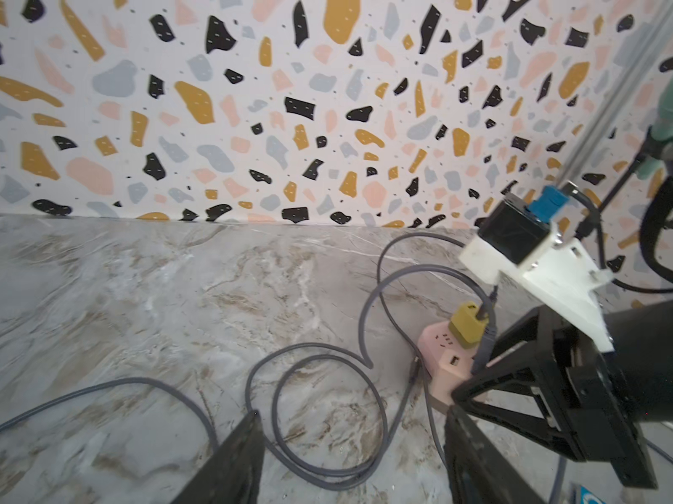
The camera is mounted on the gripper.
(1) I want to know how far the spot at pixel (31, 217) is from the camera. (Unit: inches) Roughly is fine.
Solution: 19
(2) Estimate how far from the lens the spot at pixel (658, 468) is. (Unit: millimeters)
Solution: 310
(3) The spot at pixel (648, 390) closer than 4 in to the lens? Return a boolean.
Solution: false
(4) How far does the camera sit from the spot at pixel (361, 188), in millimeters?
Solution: 615
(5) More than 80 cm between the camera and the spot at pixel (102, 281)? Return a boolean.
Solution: false
